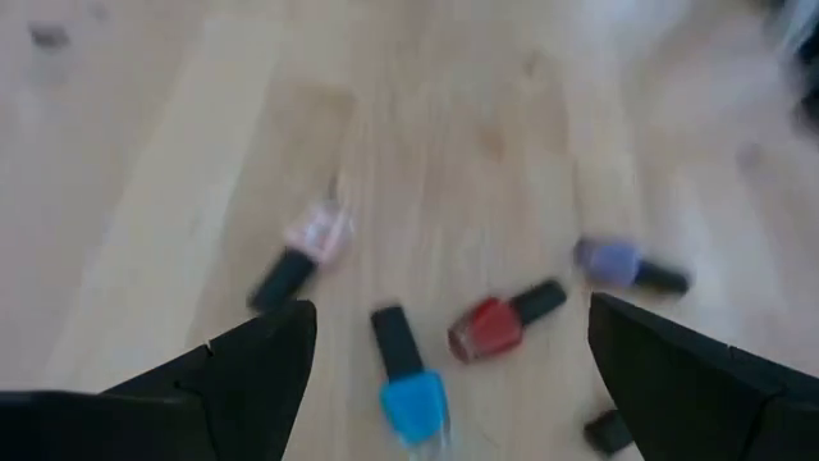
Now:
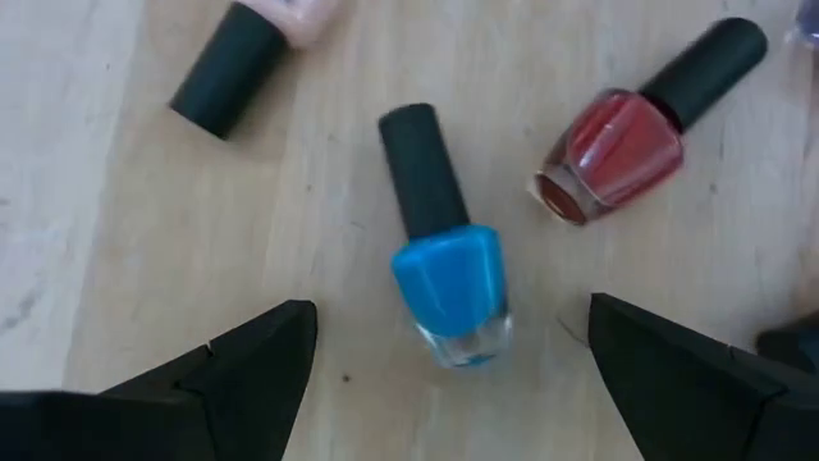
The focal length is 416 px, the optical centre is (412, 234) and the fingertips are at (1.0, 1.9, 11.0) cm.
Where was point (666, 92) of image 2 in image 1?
[515, 304]
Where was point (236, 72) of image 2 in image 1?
[288, 282]
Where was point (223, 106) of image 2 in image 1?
[279, 300]
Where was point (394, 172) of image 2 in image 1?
[380, 342]
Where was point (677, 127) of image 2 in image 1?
[522, 322]
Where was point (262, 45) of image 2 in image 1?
[302, 268]
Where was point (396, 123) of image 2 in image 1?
[381, 316]
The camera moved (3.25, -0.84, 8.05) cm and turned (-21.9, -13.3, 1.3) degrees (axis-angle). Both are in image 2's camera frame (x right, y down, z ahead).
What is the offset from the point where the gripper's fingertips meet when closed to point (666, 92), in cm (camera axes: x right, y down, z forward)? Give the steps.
In image 1: (515, 304)
Lens distortion: small
Without the rotation = (515, 304) rotated by (21.9, 13.3, -1.3) degrees = (629, 137)
Disparity in y = 137 − 92 = 45 px
Pixels from centre = 137 − 234 = -97 px
Depth = (focal length × move down − pixels from centre × move ahead) / disparity = (416 × (-0.84) − (-97) × 8.05) / 45 = (-349.44 − (-780.85)) / 45 = 431.41 / 45 = 9.6 cm
Right of the camera = (x − centre x) × depth / focal length = (666 − 412) × 9.6 / 416 = 5.9 cm
Down from the camera = (y − centre y) × depth / focal length = (92 − 234) × 9.6 / 416 = -3.3 cm
From the fingertips = (right, down, depth) − fingertips = (5.9, -3.3, 9.6) − (1.0, 1.9, 11.0) = (4.9, -5.2, -1.4) cm
Between the fingers? no
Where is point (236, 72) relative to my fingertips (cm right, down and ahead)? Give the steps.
In image 1: (288, 282)
Lens distortion: small
Without the rotation = (288, 282) rotated by (21.9, 13.3, -1.3) degrees = (386, 122)
Disparity in x = 386 − 236 = 150 px
Pixels from centre = 386 − 412 = -26 px
Depth = (focal length × move right − pixels from centre × move ahead) / disparity = (416 × 3.25 − (-26) × 8.05) / 150 = (1352 − (-209.3)) / 150 = 1561.3 / 150 = 10.4 cm
Right of the camera = (x − centre x) × depth / focal length = (236 − 412) × 10.4 / 416 = -4.4 cm
Down from the camera = (y − centre y) × depth / focal length = (72 − 234) × 10.4 / 416 = -4.0 cm
From the fingertips = (right, down, depth) − fingertips = (-4.4, -4.0, 10.4) − (1.0, 1.9, 11.0) = (-5.4, -5.9, -0.6) cm
Between the fingers? no
